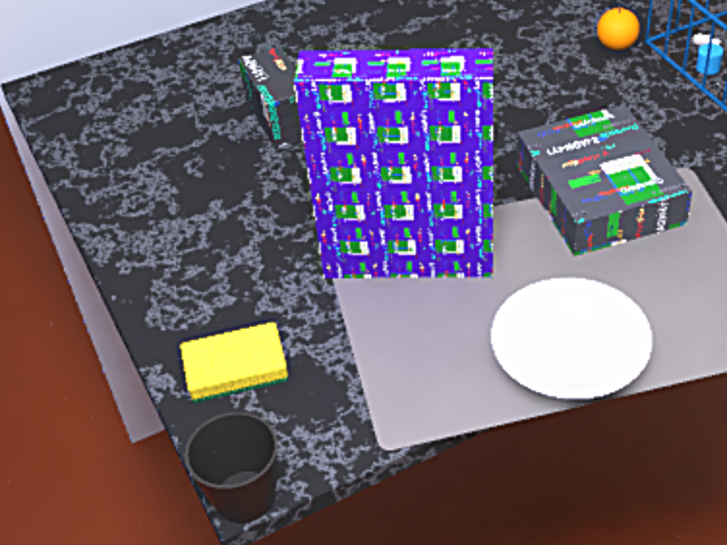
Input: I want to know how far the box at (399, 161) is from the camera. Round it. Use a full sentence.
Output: The estimated depth of the box at (399, 161) from the camera is 4 feet.
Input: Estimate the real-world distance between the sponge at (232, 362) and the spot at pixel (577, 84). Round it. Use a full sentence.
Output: The direct distance between the sponge at (232, 362) and the spot at pixel (577, 84) works out to 2 feet.
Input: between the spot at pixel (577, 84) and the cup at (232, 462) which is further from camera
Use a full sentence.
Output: Depth comparison of the spot at pixel (577, 84) and the cup at (232, 462): the farther is the spot at pixel (577, 84).
